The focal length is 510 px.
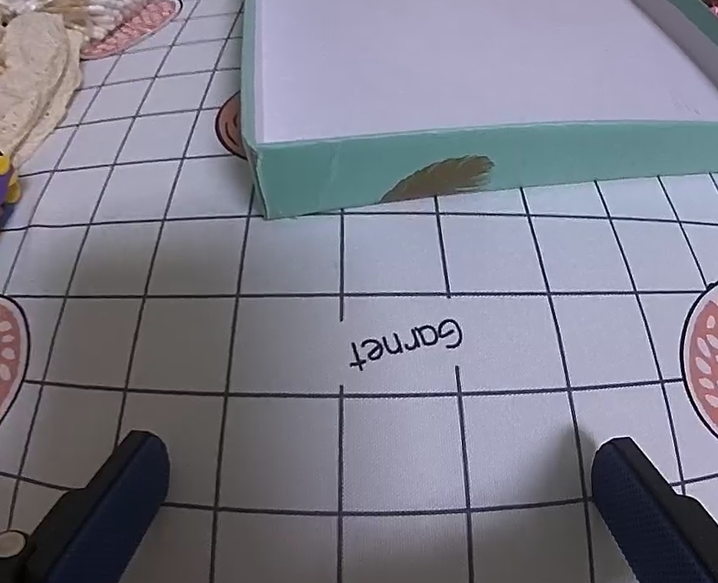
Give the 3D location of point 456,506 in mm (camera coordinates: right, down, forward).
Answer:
(22, 49, 108)

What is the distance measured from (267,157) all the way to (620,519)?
123mm

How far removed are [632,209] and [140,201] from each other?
0.169 m

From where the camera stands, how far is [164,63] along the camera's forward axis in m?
0.210

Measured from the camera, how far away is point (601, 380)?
12.2cm

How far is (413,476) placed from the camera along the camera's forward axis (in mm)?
112

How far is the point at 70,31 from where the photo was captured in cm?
19.4

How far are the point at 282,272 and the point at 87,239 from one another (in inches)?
2.79

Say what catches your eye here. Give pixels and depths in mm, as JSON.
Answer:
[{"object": "teal box", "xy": [532, 158], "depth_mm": 144}]

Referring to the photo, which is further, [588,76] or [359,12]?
[359,12]

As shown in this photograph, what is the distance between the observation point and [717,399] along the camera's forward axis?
11.7cm

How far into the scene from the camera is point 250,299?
13.9 centimetres

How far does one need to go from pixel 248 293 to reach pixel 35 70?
14.7cm

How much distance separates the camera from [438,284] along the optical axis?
14.0cm

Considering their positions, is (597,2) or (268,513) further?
(597,2)

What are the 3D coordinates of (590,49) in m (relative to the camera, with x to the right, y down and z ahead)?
(0.110, -0.116, 0.206)

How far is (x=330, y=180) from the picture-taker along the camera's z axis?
142 mm

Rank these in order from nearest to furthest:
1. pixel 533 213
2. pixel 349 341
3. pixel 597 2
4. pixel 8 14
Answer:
pixel 349 341, pixel 533 213, pixel 8 14, pixel 597 2
